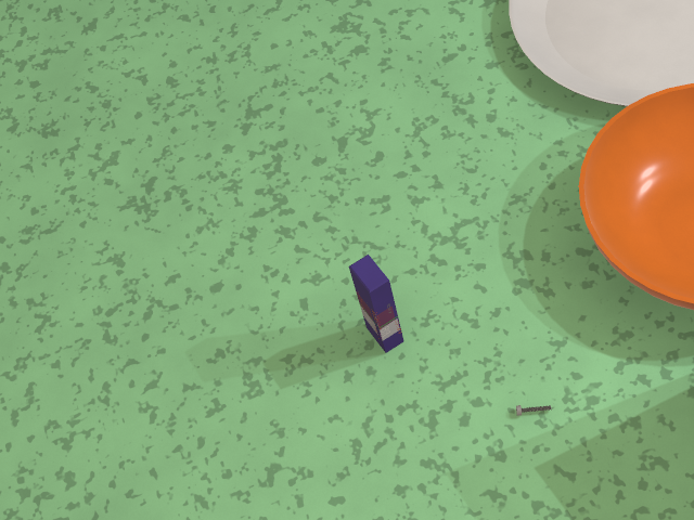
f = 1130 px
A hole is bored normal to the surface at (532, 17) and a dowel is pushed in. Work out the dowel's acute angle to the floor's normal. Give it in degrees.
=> 22 deg
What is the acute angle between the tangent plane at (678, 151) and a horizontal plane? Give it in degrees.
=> 34 deg
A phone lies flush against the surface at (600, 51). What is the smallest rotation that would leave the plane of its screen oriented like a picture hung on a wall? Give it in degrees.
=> 90 deg
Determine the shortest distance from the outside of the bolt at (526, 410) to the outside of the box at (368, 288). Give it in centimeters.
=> 7.8 centimetres
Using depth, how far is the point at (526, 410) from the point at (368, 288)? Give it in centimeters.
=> 11.4 centimetres
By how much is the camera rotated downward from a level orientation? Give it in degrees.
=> 57 deg
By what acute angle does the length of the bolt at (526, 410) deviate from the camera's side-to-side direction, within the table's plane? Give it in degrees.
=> 1 deg
